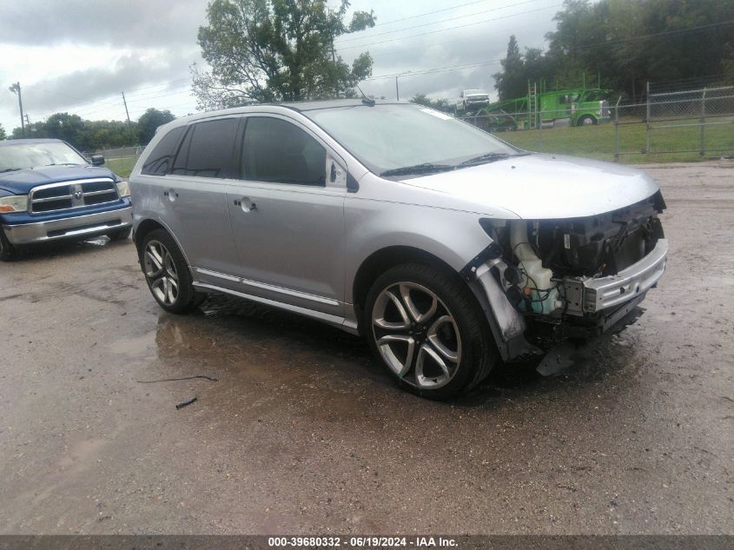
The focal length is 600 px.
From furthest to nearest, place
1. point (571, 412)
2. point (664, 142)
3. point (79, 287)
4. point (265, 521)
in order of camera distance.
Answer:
1. point (664, 142)
2. point (79, 287)
3. point (571, 412)
4. point (265, 521)

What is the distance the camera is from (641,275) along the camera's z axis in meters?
3.46

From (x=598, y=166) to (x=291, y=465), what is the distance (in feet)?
9.04

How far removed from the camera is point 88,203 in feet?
31.9

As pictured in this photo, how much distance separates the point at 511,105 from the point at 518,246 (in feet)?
152

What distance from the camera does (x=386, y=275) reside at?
361 cm

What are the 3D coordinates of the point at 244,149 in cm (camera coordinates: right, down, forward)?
(-96, -99, 469)

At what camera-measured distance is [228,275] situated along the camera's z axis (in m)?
4.91

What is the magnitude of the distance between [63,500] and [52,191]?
298 inches

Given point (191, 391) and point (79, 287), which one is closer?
point (191, 391)

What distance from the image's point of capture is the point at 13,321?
243 inches

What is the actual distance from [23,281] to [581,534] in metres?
7.91

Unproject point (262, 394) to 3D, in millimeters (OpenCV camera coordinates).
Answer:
(-690, 788, 3953)

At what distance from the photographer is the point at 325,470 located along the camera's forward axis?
3.02 m

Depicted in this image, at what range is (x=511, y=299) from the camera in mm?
3238

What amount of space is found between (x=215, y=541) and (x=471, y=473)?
3.98ft

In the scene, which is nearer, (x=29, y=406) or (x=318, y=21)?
(x=29, y=406)

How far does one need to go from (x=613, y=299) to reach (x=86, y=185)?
8.87m

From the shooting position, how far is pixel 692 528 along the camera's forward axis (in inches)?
94.9

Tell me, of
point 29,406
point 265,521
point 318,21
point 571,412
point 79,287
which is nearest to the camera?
point 265,521

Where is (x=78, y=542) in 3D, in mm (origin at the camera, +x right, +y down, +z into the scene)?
(-1275, 1183, 2641)

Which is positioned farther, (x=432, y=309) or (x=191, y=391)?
(x=191, y=391)

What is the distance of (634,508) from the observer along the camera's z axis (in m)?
2.55
